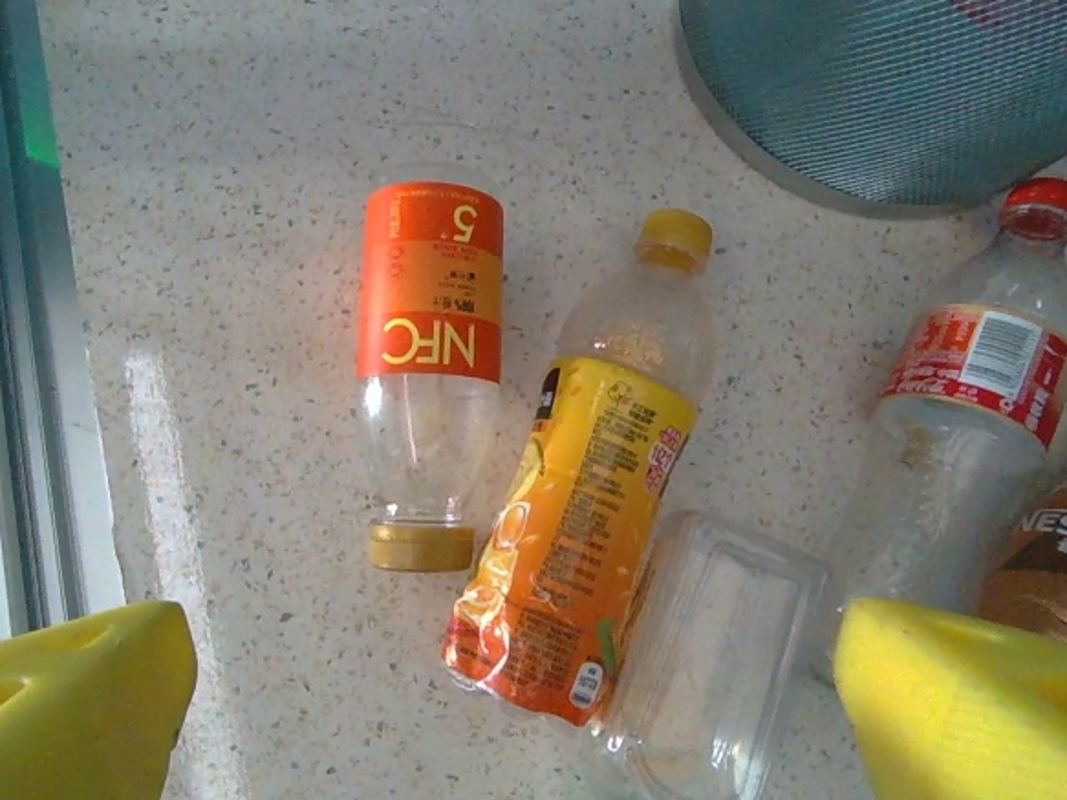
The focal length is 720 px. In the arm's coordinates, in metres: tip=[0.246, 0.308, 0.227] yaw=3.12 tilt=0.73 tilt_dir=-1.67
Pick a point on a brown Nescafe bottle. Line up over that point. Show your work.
Brown Nescafe bottle: at (1034, 592)
Where the gripper would land: (480, 595)
Error right in the picture ≈ 0.205 m
Error up in the picture ≈ -0.002 m
Picture right, in the arm's axes = (cos(yaw), sin(yaw)) = (cos(3.12), sin(3.12)) = (-1.000, 0.022)
Picture up, in the arm's axes = (-sin(yaw), cos(yaw)) = (-0.022, -1.000)
Move = error right × picture right + error up × picture up = 0.205 × (-1.000, 0.022) + (-0.002) × (-0.022, -1.000) = (-0.205, 0.007) m
Goal = tip + move = (0.246, 0.308) + (-0.205, 0.007) = (0.041, 0.315) m
Length of the move = √((-0.205)² + 0.007²) = 0.205 m
Already lined up (within 0.02 m)? 0.205 ≥ 0.02, so no
